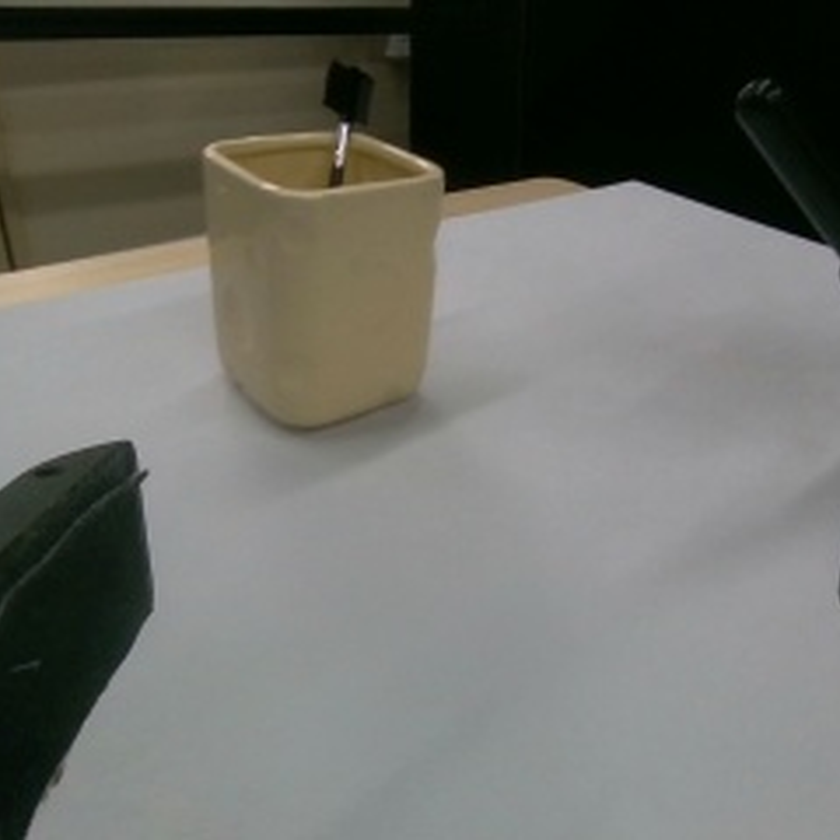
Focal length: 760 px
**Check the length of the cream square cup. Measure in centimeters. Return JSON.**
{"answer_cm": 13.6}

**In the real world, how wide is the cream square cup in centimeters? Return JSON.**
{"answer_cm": 9.6}

